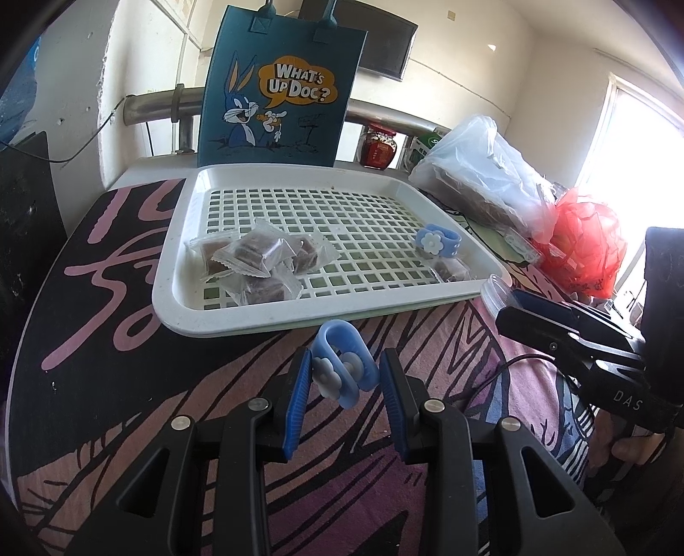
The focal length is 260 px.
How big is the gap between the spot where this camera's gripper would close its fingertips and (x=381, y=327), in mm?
72

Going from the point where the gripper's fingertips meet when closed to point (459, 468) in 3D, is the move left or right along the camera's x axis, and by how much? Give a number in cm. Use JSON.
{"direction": "right", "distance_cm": 2.9}

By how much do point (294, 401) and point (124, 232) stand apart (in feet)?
0.85

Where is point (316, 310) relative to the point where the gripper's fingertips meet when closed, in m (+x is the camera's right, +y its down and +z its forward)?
(-0.015, -0.022, 0.012)

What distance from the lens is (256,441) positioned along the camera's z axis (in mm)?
63

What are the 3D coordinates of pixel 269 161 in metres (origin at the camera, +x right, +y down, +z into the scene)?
(-0.132, -0.224, 0.417)

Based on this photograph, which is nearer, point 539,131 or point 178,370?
point 178,370

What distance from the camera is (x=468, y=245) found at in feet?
0.94

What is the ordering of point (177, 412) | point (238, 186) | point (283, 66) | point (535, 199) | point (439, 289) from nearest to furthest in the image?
point (177, 412) → point (439, 289) → point (238, 186) → point (283, 66) → point (535, 199)

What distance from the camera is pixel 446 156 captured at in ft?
1.55

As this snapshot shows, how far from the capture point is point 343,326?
0.427 feet

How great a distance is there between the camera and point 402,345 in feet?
0.62

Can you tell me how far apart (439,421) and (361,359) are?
0.06 m

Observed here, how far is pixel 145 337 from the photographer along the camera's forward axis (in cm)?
13.4

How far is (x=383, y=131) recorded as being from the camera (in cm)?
50.1

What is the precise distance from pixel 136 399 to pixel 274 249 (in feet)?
0.42

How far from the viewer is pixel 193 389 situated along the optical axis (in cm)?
12.3

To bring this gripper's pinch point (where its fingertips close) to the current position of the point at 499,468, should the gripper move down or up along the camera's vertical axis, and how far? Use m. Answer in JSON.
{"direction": "down", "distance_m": 0.017}

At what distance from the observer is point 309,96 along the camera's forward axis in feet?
1.21

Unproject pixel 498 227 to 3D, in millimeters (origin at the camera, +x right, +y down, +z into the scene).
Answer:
(292, -113, 425)

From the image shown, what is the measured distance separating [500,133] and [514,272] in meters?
2.47

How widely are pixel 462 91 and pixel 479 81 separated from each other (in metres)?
0.24

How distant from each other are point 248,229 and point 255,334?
0.11 metres

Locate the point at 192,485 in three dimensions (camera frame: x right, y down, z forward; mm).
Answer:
(-40, 53, 46)

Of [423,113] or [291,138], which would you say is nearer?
[291,138]

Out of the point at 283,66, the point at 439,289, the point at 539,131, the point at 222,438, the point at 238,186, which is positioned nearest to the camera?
the point at 222,438
